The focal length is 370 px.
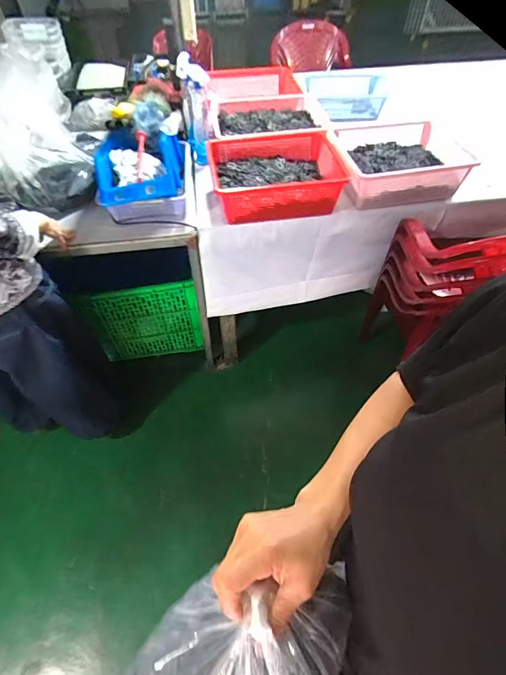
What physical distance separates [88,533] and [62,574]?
127mm

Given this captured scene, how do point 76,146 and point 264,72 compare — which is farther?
point 264,72

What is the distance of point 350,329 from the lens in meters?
1.620

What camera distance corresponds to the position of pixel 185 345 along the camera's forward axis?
1.667 metres

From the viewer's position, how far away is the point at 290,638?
30.6 cm

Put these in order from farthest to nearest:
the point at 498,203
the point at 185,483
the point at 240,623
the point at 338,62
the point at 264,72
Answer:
the point at 338,62, the point at 264,72, the point at 185,483, the point at 498,203, the point at 240,623

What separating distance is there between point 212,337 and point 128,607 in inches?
36.04

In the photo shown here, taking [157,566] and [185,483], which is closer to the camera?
[157,566]

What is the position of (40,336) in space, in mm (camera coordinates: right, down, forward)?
(-562, -2, 989)

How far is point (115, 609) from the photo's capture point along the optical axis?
110.9 centimetres

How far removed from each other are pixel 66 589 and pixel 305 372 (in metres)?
1.170

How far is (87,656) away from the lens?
1.053m

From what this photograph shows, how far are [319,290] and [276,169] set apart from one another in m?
0.443

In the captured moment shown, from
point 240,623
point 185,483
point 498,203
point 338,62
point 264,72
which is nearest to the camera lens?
point 240,623

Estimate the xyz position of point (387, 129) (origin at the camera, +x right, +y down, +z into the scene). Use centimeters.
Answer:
(43.8, -67.4, 121.4)

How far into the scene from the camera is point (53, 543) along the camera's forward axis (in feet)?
3.989

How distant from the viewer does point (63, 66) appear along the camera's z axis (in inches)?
62.73

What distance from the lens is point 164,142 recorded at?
110.7 cm

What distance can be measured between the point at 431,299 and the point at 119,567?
1235 millimetres

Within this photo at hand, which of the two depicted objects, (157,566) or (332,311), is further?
(332,311)

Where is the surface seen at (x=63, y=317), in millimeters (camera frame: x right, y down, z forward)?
(-536, -55, 1058)

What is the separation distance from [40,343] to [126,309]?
0.452 m

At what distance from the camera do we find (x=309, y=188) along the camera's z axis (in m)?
1.002
